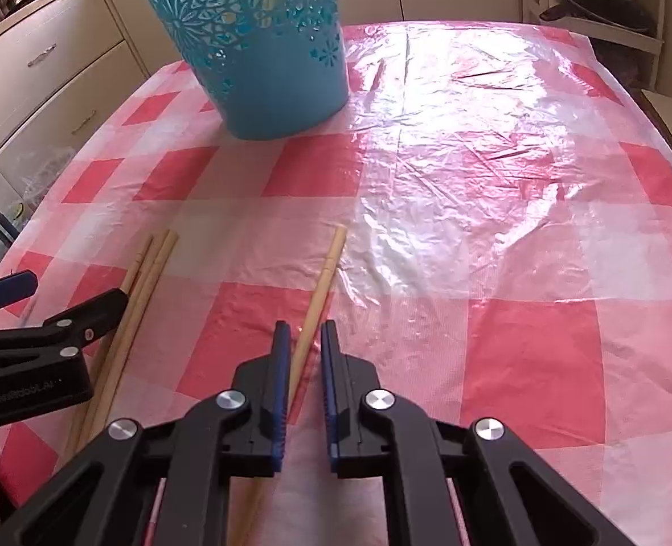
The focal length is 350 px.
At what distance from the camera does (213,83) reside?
19.0cm

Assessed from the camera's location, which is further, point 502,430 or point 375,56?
point 375,56

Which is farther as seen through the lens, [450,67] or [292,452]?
[450,67]

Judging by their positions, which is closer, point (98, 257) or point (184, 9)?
point (184, 9)

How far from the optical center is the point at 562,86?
19.7cm

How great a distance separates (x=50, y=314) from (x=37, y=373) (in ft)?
0.408

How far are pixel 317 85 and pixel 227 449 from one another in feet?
0.683

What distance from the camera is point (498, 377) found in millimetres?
109

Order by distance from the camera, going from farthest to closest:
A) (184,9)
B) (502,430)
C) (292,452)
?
(184,9), (292,452), (502,430)

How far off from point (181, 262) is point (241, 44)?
0.418ft

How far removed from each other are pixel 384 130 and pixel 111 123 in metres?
0.311

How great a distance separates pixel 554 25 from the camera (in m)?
0.498

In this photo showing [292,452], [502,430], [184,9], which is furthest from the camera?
[184,9]

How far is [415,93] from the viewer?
223 mm

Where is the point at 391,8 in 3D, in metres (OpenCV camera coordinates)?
(0.184, -0.782, 0.818)

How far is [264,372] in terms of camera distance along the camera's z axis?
96 mm

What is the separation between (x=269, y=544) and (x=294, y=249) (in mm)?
127

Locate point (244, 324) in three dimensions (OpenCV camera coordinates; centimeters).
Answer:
(-3.9, 2.2, 14.5)

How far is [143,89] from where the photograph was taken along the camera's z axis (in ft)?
1.131

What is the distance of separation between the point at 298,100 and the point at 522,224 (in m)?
0.153

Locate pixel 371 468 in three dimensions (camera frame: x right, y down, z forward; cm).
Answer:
(0.8, 4.4, 6.9)

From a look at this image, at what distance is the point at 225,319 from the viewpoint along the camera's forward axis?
149mm

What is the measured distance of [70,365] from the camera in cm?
9.3
